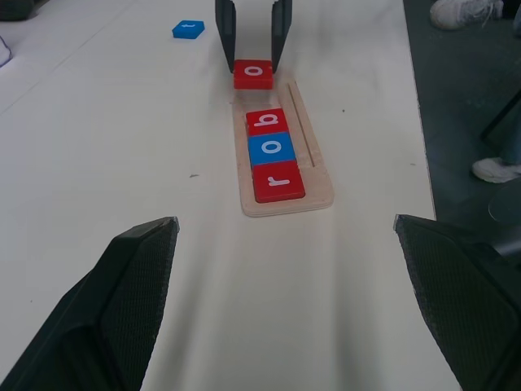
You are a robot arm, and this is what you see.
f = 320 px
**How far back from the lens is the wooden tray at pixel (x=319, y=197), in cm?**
20.7 cm

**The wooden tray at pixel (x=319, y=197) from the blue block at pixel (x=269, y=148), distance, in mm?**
52 mm

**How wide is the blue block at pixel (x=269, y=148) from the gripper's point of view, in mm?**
30 mm

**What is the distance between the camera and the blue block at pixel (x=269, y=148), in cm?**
23.0 cm

